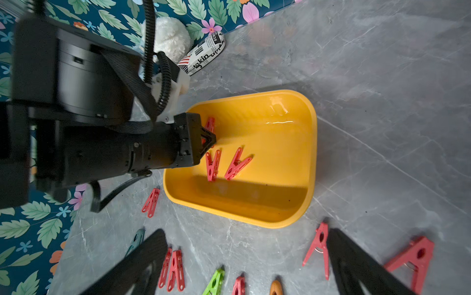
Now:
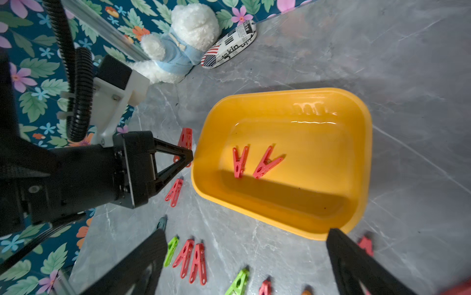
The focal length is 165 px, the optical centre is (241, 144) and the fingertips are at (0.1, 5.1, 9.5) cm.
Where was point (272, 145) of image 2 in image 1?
[241, 147]
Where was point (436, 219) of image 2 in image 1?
[378, 199]
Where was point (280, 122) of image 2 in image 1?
[248, 124]
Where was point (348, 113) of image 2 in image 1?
[301, 112]
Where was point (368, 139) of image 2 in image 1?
[315, 133]
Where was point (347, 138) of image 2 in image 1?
[304, 134]
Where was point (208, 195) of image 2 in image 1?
[185, 201]
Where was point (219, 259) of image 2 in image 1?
[196, 263]
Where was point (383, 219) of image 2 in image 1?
[338, 204]
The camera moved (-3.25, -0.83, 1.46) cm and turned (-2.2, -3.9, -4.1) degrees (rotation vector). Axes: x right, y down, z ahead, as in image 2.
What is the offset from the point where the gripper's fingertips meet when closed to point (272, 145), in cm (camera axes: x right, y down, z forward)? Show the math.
Same point in image 1: (241, 147)
Lens distortion: small
Corrected for the turn = (241, 147) rotated by (2.2, 3.9, 4.1) degrees = (252, 141)
Parallax in x = 252 - 272 = -20 px
Pixels from centre = 252 - 241 = 11 px
Depth = (focal length · move right - pixels from centre · move ahead) / parallax = (165 · (-3.25) - 11 · 1.46) / (-20) = (-536.25 - 16.06) / (-20) = -552.31 / (-20) = 27.6 cm
Right of the camera = (x - centre x) · depth / focal length = (272 - 241) · 27.6 / 165 = 5.2 cm
Down from the camera = (y - centre y) · depth / focal length = (145 - 144) · 27.6 / 165 = 0.2 cm
From the fingertips = (right, down, depth) - fingertips = (5.2, 0.2, 27.6) - (0.1, 5.1, 9.5) = (5.1, -4.9, 18.1) cm
Between the fingers? no
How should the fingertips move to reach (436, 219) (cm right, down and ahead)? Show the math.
Same point in image 1: (378, 199)
Lens distortion: small
Corrected for the turn = (378, 199) rotated by (2.2, 3.9, 4.1) degrees = (392, 206)
Parallax in x = 392 - 436 = -44 px
Pixels from centre = 392 - 241 = 151 px
Depth = (focal length · move right - pixels from centre · move ahead) / parallax = (165 · (-3.25) - 151 · 1.46) / (-44) = (-536.25 - 220.46) / (-44) = -756.71 / (-44) = 17.2 cm
Right of the camera ≈ 20.4 cm
Down from the camera ≈ 7.4 cm
From the fingertips = (right, down, depth) - fingertips = (20.4, 7.4, 17.2) - (0.1, 5.1, 9.5) = (20.3, 2.3, 7.7) cm
Between the fingers? no
